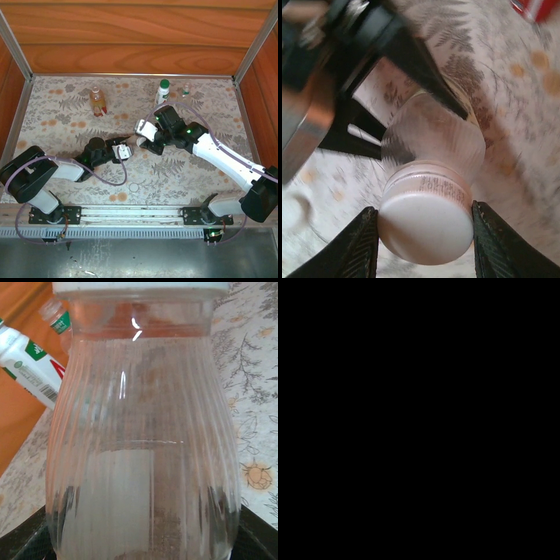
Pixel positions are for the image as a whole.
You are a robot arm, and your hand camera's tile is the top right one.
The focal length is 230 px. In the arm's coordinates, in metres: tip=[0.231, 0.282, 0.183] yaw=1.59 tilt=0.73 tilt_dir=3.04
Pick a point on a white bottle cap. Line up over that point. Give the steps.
White bottle cap: pixel (427, 225)
Where the gripper would land: (424, 215)
Offset right in the picture ≈ 0.000 m
Offset up in the picture ≈ -0.002 m
Picture right, in the arm's axes = (cos(yaw), sin(yaw)) = (cos(1.59), sin(1.59)) = (-0.019, 1.000)
Picture up, in the arm's axes = (-sin(yaw), cos(yaw)) = (-1.000, -0.019)
Move = offset right · picture right + offset up · picture up = 0.000 · (-0.019, 1.000) + (-0.002) · (-1.000, -0.019) = (0.002, 0.000) m
Target = tip + move = (0.231, 0.282) + (0.002, 0.000) = (0.233, 0.282) m
Distance to move = √(0.002² + 0.000²) = 0.002 m
Already lined up (within 0.02 m)? 0.002 < 0.02, so yes
